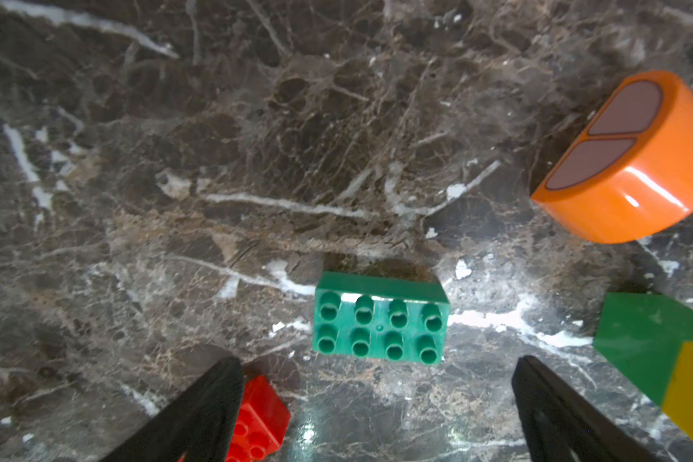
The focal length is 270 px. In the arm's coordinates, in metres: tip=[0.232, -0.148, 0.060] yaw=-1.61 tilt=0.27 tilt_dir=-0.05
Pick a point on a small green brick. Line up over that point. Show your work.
Small green brick: pixel (378, 318)
Where the gripper would land: (376, 317)
Error right in the picture ≈ 0.001 m
Error up in the picture ≈ -0.001 m
Picture right, in the arm's axes = (cos(yaw), sin(yaw)) = (cos(-1.61), sin(-1.61)) = (-0.039, -0.999)
Picture up, in the arm's axes = (-sin(yaw), cos(yaw)) = (0.999, -0.039)
Move = error right × picture right + error up × picture up = 0.001 × (-0.039, -0.999) + (-0.001) × (0.999, -0.039) = (-0.001, -0.001) m
New position = tip + move = (0.232, -0.148) + (-0.001, -0.001) = (0.231, -0.149) m
Length of the move = √((-0.001)² + (-0.001)²) = 0.001 m
Lined up before the move (within 0.02 m)? 0.001 < 0.02, so yes
